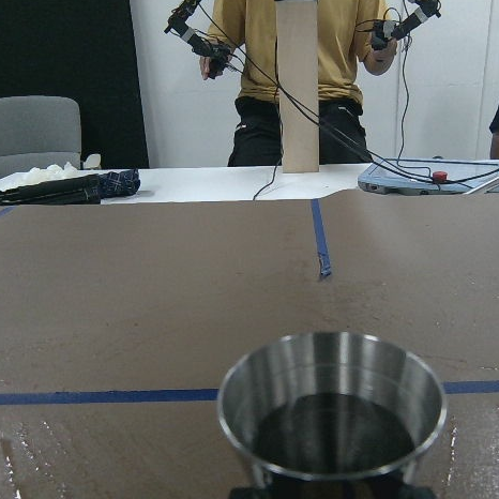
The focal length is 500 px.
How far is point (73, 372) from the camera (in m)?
0.313
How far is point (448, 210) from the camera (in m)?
0.599
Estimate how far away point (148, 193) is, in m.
1.105
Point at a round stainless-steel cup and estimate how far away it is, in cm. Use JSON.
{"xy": [346, 369], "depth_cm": 12.3}
